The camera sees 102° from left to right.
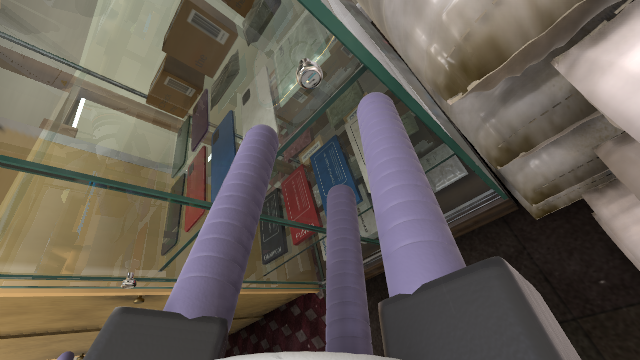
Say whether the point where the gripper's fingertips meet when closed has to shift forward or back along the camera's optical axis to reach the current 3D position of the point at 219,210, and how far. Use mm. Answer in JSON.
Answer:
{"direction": "back", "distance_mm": 57}

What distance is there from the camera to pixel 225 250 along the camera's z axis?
0.073 m

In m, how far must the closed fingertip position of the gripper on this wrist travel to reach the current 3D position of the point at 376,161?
0.063

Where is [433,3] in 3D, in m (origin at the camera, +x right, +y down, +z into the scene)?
(0.069, -0.107, 0.158)

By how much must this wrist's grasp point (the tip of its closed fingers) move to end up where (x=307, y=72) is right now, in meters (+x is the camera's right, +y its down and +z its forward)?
(-0.013, -0.066, 0.064)

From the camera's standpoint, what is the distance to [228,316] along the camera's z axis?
64 mm

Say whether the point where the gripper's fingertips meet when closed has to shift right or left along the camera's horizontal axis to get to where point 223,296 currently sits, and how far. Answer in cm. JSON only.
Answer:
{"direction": "left", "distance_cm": 2.7}

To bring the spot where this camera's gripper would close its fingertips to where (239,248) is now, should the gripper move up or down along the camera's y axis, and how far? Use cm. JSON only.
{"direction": "down", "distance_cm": 3.9}

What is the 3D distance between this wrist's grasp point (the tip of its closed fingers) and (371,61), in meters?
0.113

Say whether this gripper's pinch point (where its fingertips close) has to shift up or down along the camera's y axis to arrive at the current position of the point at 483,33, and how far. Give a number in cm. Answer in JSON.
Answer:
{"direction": "up", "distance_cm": 6.9}

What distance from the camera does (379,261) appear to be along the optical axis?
0.695m

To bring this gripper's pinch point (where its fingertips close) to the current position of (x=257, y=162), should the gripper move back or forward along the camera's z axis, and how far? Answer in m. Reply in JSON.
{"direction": "back", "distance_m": 0.036}

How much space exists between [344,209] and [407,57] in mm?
141

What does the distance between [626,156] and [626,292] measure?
0.437 meters

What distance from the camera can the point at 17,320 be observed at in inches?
22.24

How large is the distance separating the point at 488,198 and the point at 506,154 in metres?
0.322

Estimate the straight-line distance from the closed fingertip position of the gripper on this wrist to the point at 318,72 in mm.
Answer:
94

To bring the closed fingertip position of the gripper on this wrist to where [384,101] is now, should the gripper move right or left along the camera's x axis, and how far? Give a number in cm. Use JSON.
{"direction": "right", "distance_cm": 2.3}

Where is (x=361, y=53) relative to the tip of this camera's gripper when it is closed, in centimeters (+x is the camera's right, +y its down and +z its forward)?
(3.0, -8.1, 6.5)

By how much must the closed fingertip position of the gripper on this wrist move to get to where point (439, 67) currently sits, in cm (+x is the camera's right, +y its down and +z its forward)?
(7.7, -5.7, 3.5)
